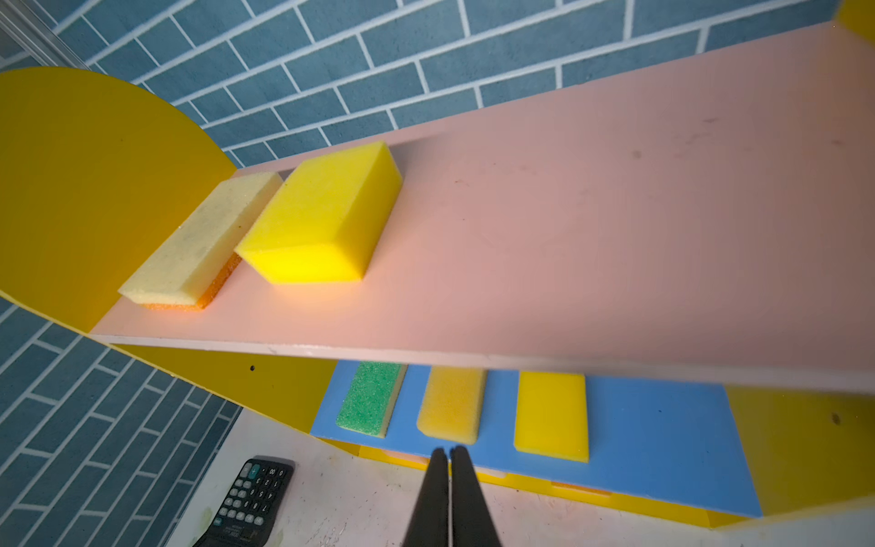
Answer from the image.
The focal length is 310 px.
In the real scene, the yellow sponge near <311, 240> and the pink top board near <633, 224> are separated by 15.4 centimeters, point to point.
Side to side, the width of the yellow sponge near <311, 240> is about 10.2 centimeters.
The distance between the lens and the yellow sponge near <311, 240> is 15.8 centimeters.
